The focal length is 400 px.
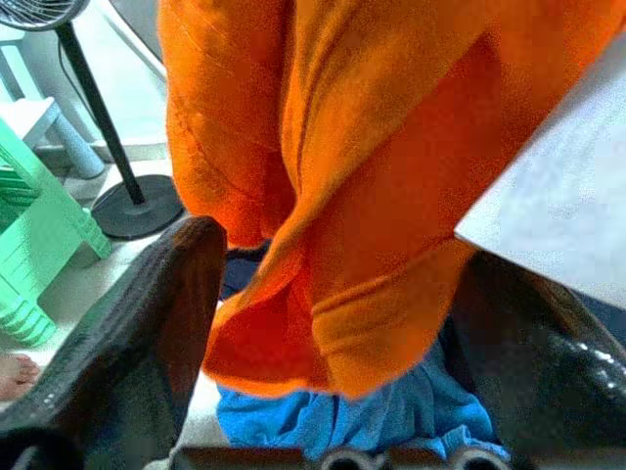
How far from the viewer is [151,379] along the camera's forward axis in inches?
2.43

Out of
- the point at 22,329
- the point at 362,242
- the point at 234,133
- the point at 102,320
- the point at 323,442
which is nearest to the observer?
the point at 102,320

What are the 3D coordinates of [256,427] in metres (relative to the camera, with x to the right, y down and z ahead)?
(-0.033, 0.114, 0.236)

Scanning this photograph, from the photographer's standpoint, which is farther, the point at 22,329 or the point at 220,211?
the point at 22,329

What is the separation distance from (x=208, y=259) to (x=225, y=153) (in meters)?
0.04

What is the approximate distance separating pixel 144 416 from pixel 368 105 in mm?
62

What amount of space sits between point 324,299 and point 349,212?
0.02 meters

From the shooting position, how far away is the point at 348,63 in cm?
6.8

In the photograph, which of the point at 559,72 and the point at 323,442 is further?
the point at 323,442

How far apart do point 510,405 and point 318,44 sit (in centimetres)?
7.4

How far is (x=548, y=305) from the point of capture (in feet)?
0.21

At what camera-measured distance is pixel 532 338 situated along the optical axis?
0.215ft

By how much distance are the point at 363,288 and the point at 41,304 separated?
1.02m

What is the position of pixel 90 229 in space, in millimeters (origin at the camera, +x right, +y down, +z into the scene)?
(-498, -10, 901)

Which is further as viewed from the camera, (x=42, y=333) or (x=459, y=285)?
(x=42, y=333)

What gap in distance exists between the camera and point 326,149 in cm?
7.6

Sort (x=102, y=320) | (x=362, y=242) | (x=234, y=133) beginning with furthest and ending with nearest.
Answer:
(x=234, y=133)
(x=362, y=242)
(x=102, y=320)

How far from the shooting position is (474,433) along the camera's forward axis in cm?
25.1

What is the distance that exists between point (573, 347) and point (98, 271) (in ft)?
3.35

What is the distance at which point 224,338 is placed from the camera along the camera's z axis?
0.11 metres

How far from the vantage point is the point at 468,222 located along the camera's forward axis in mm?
72

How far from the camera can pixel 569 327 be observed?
0.06 meters

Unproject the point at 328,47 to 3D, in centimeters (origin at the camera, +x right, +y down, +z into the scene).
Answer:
(0.3, -3.2, 6.8)
